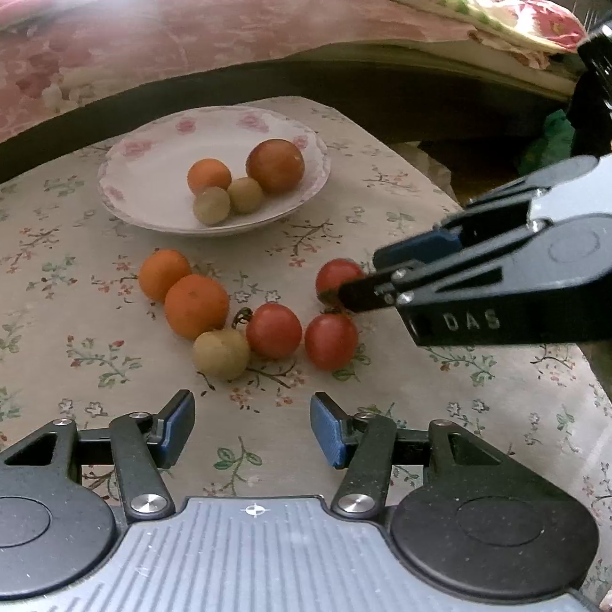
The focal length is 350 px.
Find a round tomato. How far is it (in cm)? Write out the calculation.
Position in the image: (330, 334)
Edges: (331, 313), (331, 370)
Span in pixels = 370 − 313 = 57 px
True span ≈ 3.0 cm
Distance = focal length × true span / span in pixels = 350 × 3.0 / 57 = 18.4 cm
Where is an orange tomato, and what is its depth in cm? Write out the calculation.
Position in the image: (197, 304)
Edges: (166, 318), (226, 292)
Span in pixels = √((226 − 166)² + (318 − 292)²) = 65 px
True span ≈ 3.6 cm
Distance = focal length × true span / span in pixels = 350 × 3.6 / 65 = 19.4 cm
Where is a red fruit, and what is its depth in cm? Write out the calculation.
Position in the image: (335, 273)
Edges: (315, 283), (357, 263)
Span in pixels = √((357 − 315)² + (283 − 263)²) = 47 px
True span ≈ 2.6 cm
Distance = focal length × true span / span in pixels = 350 × 2.6 / 47 = 19.4 cm
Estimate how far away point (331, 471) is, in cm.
16.1
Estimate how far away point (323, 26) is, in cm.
31.9
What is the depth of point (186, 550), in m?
0.050
